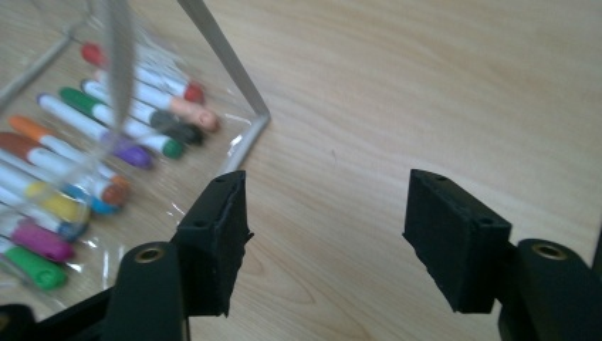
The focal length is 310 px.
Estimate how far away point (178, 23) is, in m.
0.314
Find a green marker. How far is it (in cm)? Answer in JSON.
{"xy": [92, 108], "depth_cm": 26.3}
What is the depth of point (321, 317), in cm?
19.7
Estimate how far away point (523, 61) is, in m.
0.258
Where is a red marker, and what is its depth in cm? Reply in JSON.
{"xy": [182, 88], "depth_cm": 26.2}
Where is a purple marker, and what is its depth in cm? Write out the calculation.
Position in the image: (19, 229)
Opposite edges: (28, 247), (38, 226)
Size in pixels = sqrt((38 - 28)^2 + (247 - 226)^2) = 23 px
True size: about 1.6 cm
Distance = focal length * true size / size in pixels = 310 * 1.6 / 23 = 21.6 cm
